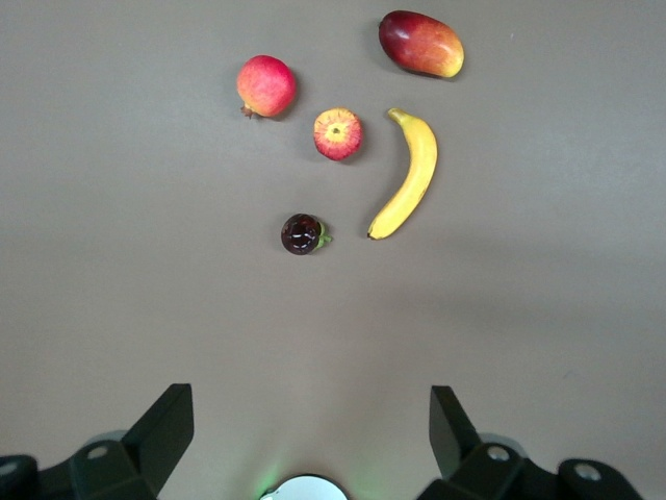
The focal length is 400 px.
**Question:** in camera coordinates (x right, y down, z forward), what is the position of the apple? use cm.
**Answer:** [0.3, -16.2, 54.7]

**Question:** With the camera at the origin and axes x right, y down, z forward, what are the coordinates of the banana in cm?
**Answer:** [10.4, -11.1, 58.1]

